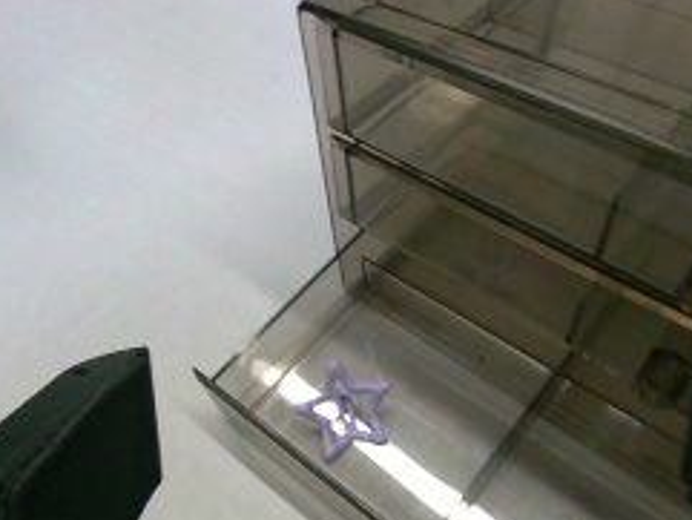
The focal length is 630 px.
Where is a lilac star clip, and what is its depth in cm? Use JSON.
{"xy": [348, 423], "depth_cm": 19.5}
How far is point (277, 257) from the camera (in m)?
0.239
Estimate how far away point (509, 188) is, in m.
0.138
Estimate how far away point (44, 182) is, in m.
0.277
